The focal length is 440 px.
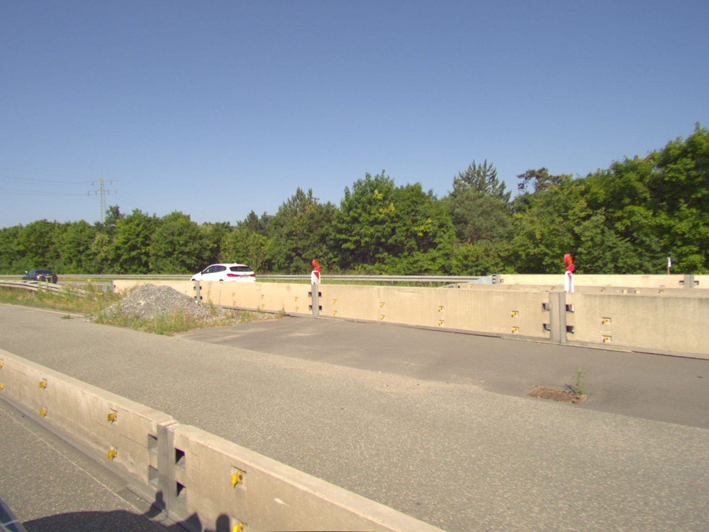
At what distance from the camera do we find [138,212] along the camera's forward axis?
54.1 meters

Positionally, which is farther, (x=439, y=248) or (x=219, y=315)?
(x=439, y=248)

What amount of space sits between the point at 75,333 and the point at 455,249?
86.3 feet

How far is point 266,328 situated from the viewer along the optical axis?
10184mm

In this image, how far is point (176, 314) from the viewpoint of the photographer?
1122 centimetres

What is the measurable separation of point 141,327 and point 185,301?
2.21 metres

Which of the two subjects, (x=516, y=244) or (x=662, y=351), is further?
(x=516, y=244)

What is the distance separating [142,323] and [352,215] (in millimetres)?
23300

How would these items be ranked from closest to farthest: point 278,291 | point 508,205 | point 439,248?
1. point 278,291
2. point 439,248
3. point 508,205

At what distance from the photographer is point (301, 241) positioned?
125 ft

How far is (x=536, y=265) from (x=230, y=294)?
70.7 feet

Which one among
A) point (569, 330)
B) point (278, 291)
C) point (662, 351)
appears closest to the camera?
point (662, 351)

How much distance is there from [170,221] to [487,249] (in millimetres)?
36155

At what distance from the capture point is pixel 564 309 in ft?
25.1

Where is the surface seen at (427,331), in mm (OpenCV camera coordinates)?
(1477, 1302, 9107)

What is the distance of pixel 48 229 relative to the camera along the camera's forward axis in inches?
2909

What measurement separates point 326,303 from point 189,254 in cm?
3918

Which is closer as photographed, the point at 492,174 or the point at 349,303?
the point at 349,303

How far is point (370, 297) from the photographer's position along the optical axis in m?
10.4

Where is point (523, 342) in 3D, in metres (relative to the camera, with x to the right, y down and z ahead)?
(2.90, 1.28, 7.83)

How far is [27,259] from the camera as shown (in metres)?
75.6

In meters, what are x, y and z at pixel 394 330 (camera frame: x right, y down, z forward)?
(0.82, 1.31, 9.38)

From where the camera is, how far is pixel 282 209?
2566 inches
